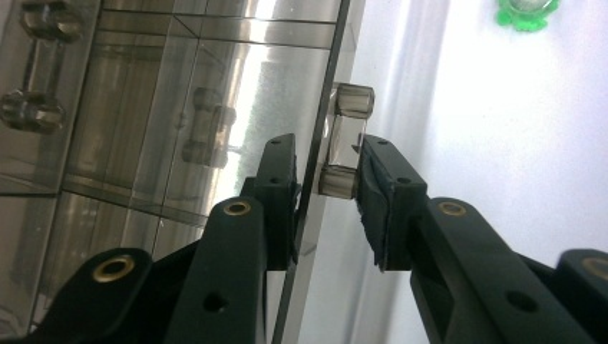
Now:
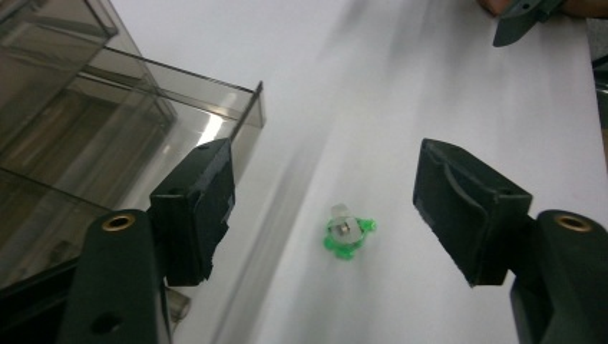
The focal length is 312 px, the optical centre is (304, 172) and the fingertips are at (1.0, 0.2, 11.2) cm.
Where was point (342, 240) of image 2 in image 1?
[525, 7]
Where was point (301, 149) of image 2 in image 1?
out of view
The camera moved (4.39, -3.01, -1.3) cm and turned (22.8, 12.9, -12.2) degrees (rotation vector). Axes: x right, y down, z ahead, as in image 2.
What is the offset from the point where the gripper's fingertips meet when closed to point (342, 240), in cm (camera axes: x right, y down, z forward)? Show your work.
In image 1: (525, 7)
Lens distortion: small
Corrected for the turn = (525, 7) rotated by (-22.8, -12.9, 12.2) degrees = (431, 186)
Disparity in x = 431 - 342 = 89 px
Pixels from centre = 431 - 304 = 127 px
Depth = (focal length · move right - pixels from centre · move ahead) / disparity = (312 · 4.39 - 127 · (-1.3)) / 89 = (1369.68 - (-165.1)) / 89 = 1534.78 / 89 = 17.2 cm
Right of the camera = (x - centre x) · depth / focal length = (342 - 304) · 17.2 / 312 = 2.1 cm
Down from the camera = (y - centre y) · depth / focal length = (240 - 172) · 17.2 / 312 = 3.7 cm
Offset = (right, down, depth) - fingertips = (2.1, 3.7, 17.2) - (1.0, 0.2, 11.2) = (1.1, 3.5, 6.0) cm
Is that point where the fingertips would close? no
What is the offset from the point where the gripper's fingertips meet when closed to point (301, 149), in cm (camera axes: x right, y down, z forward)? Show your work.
In image 1: out of view, so can't triangulate
Depth by eye ≈ 20.1 cm
Right of the camera = (x - centre x) · depth / focal length = (301 - 304) · 20.1 / 312 = -0.2 cm
Down from the camera = (y - centre y) · depth / focal length = (149 - 172) · 20.1 / 312 = -1.5 cm
Offset = (right, down, depth) - fingertips = (-0.2, -1.5, 20.1) - (1.0, 0.2, 11.2) = (-1.2, -1.7, 8.9) cm
Is that point where the fingertips would close? no
